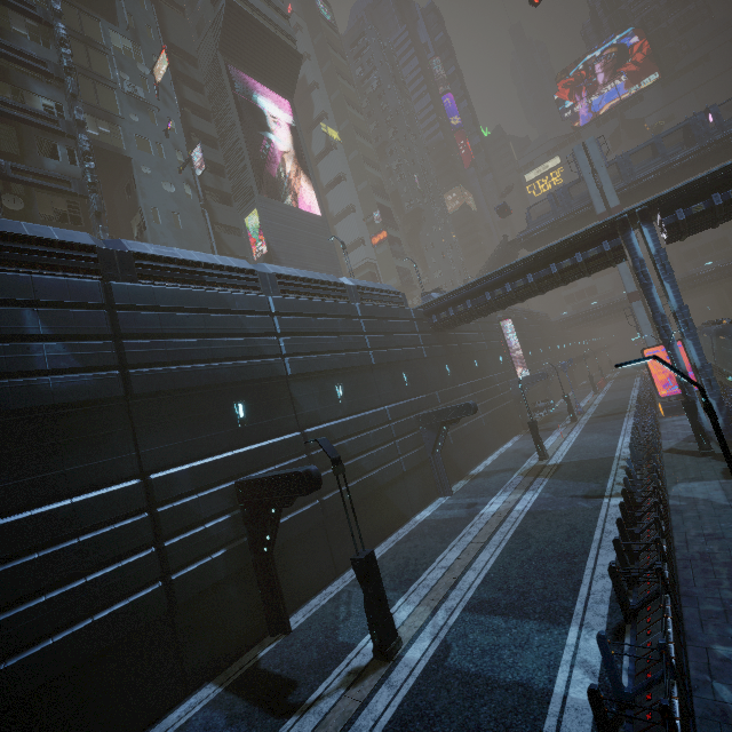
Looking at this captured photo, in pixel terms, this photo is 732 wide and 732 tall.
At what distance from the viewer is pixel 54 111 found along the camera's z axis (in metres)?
23.6

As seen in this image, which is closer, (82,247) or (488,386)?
(82,247)

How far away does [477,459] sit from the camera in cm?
2675

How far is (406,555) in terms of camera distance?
14766 millimetres

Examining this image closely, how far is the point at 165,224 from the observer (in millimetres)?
27062

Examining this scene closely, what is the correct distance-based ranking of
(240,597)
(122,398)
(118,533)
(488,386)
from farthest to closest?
(488,386)
(240,597)
(122,398)
(118,533)

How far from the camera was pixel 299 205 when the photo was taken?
4297 cm

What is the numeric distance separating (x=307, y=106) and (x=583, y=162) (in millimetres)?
49791

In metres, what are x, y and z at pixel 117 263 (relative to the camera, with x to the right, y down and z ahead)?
(-8.06, -3.32, 11.86)

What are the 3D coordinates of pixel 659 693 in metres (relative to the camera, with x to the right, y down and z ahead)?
(4.53, 5.06, 5.65)

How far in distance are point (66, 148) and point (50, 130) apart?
7.43 feet

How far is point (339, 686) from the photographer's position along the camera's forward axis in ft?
28.3

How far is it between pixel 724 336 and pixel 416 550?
21.8 meters

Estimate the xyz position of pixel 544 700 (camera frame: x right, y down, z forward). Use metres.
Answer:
(3.32, 6.21, 6.79)

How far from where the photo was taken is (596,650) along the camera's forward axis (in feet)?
24.9

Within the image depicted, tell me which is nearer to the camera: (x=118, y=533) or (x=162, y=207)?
(x=118, y=533)

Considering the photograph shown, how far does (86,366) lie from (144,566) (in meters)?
5.63

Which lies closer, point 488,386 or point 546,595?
point 546,595

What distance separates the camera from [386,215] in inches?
2544

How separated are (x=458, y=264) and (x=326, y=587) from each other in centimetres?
7435

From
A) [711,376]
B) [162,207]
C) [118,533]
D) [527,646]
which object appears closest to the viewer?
[527,646]

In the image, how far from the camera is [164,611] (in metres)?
9.78

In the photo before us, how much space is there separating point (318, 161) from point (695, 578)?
72443 millimetres
